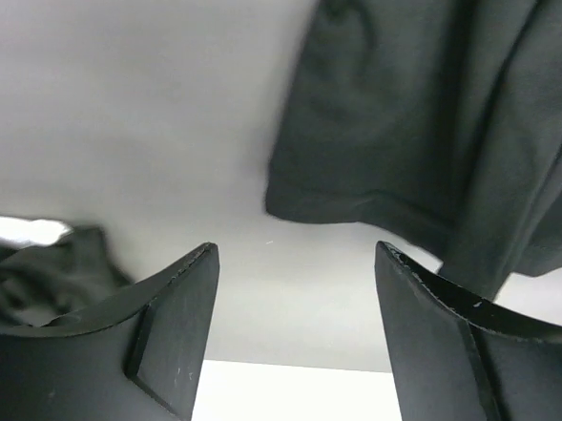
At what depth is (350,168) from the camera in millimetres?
155

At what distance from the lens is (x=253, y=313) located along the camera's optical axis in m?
0.258

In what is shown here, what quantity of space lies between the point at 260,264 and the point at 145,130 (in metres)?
0.101

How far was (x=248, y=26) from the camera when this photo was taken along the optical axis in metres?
0.127

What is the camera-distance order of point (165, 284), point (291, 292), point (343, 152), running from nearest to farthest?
point (165, 284)
point (343, 152)
point (291, 292)

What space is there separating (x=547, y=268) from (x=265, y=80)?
0.534ft

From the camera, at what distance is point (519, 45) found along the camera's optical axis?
0.335ft

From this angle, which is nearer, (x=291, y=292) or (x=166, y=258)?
(x=166, y=258)

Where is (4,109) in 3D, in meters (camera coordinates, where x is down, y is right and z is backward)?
(-0.041, -0.113, -0.154)

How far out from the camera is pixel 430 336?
8.6 cm

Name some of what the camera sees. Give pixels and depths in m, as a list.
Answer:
- black cloth (431, 118): 0.141 m

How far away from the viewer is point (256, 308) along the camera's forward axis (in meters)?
0.253

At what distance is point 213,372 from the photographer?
332 mm

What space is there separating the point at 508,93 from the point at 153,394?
0.125 metres

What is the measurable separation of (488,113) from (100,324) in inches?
4.76

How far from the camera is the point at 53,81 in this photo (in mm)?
145

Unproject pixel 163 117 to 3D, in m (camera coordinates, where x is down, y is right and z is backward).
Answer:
(-0.038, -0.048, -0.154)

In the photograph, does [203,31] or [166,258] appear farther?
[166,258]
